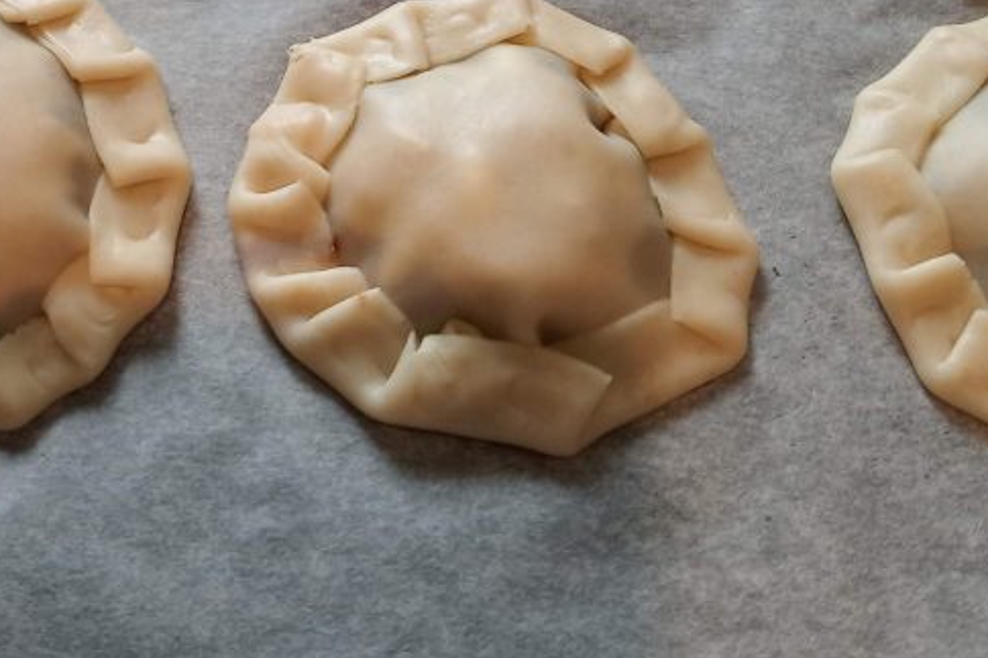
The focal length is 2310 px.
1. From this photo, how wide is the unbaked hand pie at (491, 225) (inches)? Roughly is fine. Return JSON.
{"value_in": 4}
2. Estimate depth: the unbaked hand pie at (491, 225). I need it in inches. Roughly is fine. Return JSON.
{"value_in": 16}
